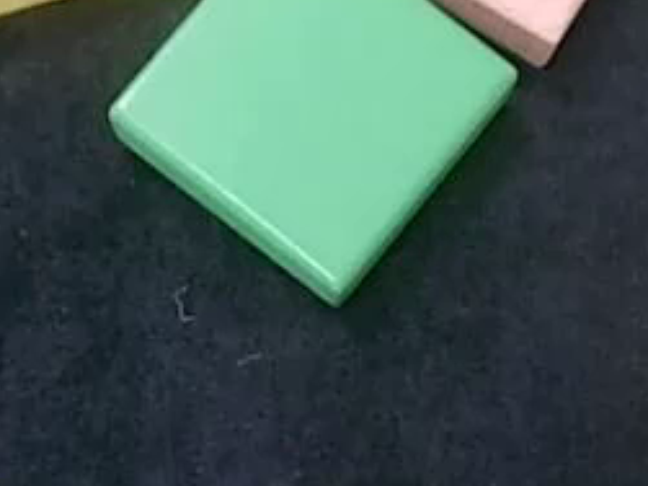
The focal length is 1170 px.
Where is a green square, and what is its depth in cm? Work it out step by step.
Position in the image: (316, 96)
Endpoints: (197, 8), (430, 192)
Span in the image = √((430 - 197)² + (192 - 8)²) = 297 px
Real span ≈ 3.5 cm
Distance from the camera = focal length × real span / span in the image = 1170 × 3.5 / 297 = 13.8 cm
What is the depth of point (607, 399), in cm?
14.1
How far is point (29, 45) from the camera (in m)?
0.14
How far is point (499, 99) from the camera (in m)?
0.14
